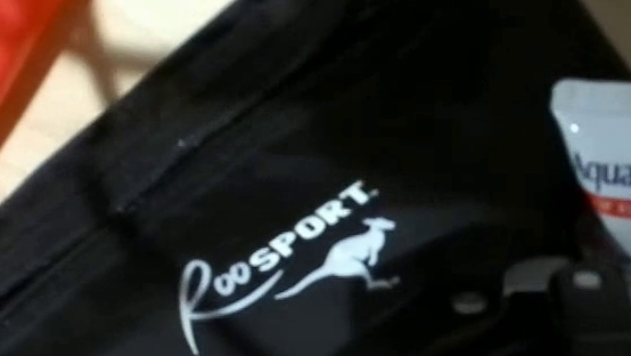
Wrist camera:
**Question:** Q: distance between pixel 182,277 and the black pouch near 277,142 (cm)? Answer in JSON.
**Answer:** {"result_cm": 3.6}

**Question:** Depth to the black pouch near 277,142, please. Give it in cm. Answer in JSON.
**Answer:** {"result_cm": 16.1}

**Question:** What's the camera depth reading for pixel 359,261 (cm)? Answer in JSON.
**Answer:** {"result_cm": 17.0}

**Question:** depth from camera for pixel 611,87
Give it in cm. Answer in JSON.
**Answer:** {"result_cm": 13.9}

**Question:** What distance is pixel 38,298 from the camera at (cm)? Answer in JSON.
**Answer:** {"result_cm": 18.0}

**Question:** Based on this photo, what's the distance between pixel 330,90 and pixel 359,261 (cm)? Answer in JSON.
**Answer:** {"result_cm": 3.7}

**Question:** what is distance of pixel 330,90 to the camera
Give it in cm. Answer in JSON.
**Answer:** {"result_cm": 15.5}

